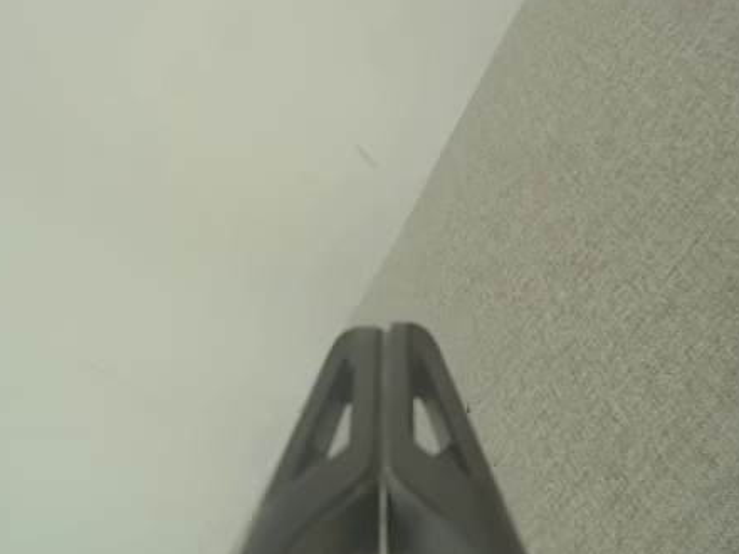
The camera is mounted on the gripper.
(1) Between the spot at [701, 163] and the spot at [580, 235], what's the distance?
A. 0.7 inches
B. 1.6 inches
C. 2.3 inches
D. 1.1 inches
Solution: C
(2) Order the spot at [635, 37] and the spot at [452, 266] by distance to the camera: which is closest?
A. the spot at [635, 37]
B. the spot at [452, 266]
Solution: A
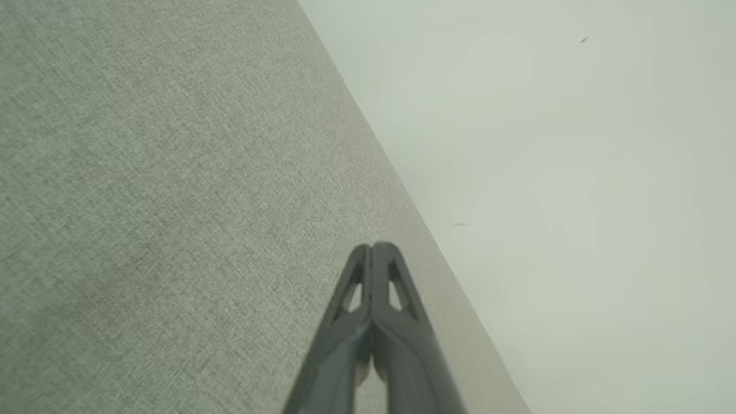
(3) Between the spot at [20, 56] and the spot at [152, 304], what's the distance?
A. 2.7 inches
B. 3.9 inches
Solution: B
(4) Order the spot at [20, 56] and the spot at [550, 132] by distance to the camera: which is closest?
A. the spot at [550, 132]
B. the spot at [20, 56]
Solution: B
